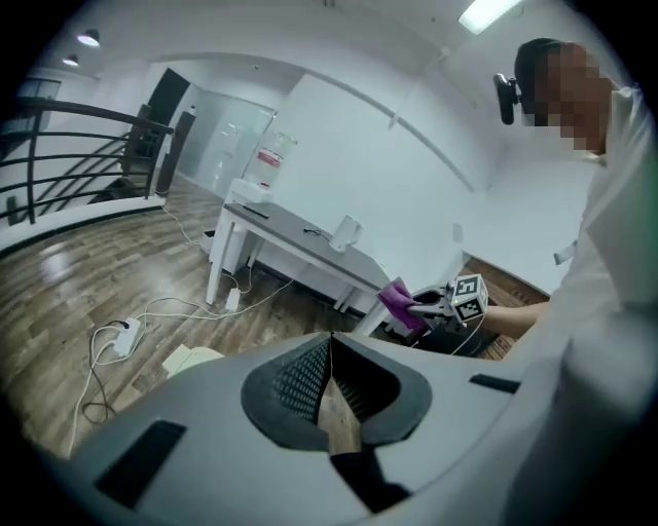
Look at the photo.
point (303, 208) depth estimate:
4.8 ft
closest between point (280, 121) and point (423, 231):
Point (280, 121)
nearer to lens (point (375, 196) / point (231, 287)):
Point (231, 287)
point (375, 196) → point (280, 121) length:
4.0 ft
